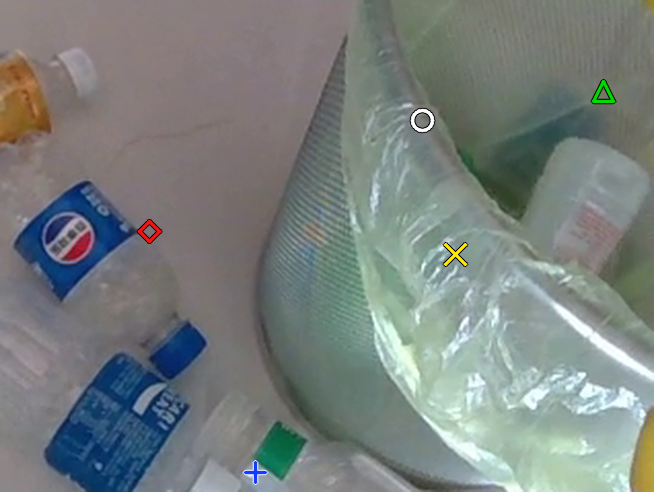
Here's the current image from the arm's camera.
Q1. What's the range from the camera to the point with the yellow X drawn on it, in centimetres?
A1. Roughly 22.2 cm

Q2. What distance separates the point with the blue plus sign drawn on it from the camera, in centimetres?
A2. Roughly 42.2 cm

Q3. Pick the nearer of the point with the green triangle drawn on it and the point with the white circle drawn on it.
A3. The point with the white circle drawn on it

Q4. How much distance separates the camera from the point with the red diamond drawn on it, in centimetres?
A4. Roughly 49.3 cm

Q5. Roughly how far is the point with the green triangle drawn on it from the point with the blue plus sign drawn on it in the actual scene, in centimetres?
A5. Roughly 28.1 cm

